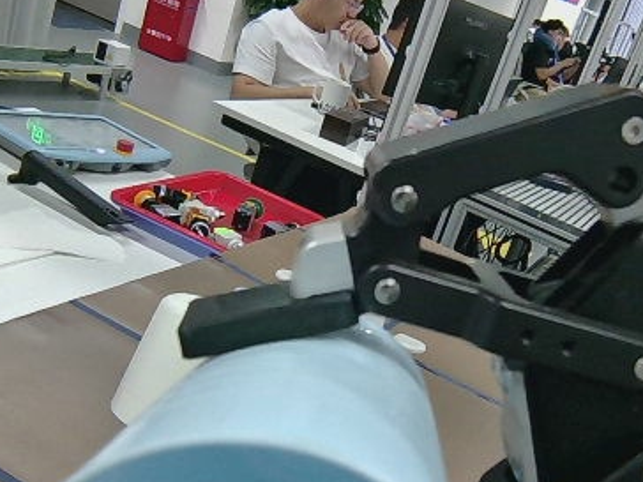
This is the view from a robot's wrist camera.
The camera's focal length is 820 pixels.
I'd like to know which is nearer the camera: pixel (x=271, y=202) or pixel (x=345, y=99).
pixel (x=271, y=202)

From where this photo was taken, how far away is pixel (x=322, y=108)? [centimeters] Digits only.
246

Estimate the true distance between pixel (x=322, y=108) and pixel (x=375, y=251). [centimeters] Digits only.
232

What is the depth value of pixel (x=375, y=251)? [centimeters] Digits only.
17

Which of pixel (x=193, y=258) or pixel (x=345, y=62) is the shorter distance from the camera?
pixel (x=193, y=258)

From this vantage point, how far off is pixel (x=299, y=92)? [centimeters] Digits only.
267

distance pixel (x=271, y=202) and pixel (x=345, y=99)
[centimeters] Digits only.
112

